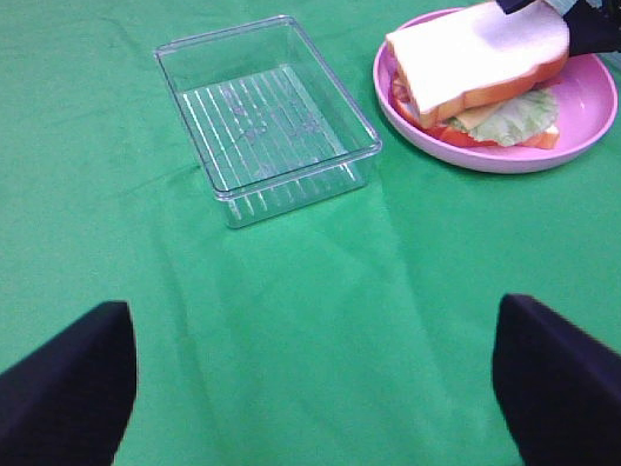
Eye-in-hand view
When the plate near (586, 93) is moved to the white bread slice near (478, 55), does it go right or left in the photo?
left
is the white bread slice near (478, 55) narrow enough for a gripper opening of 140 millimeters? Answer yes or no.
yes
